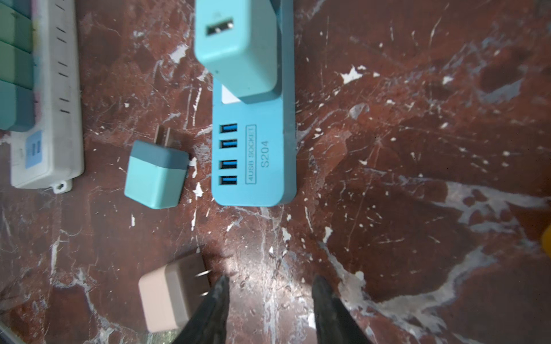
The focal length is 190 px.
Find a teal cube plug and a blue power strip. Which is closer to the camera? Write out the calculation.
Teal cube plug: at (157, 164), depth ~ 15.0 cm
Blue power strip: at (253, 129), depth ~ 11.9 cm
Compare the depths: 11.9 < 15.0
Closer to the camera: blue power strip
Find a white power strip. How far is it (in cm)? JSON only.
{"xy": [48, 148], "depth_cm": 19.9}
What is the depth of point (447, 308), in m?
0.106
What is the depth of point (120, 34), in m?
0.217
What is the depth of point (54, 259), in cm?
23.4
